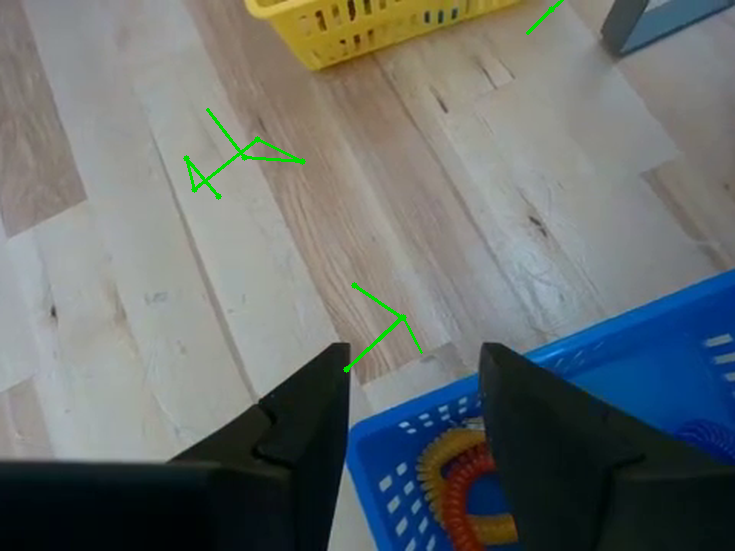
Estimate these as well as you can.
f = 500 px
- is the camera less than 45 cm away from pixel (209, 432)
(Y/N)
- Y
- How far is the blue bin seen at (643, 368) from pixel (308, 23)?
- Around 20.0 cm
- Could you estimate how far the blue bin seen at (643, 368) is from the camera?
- Around 20.0 cm
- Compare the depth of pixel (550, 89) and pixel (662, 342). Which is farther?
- Pixel (550, 89)
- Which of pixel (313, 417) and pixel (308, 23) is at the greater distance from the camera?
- Pixel (308, 23)
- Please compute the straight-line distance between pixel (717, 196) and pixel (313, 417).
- Around 22.4 cm
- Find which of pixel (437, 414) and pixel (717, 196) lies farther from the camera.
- Pixel (717, 196)
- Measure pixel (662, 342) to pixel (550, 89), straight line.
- Around 12.7 cm
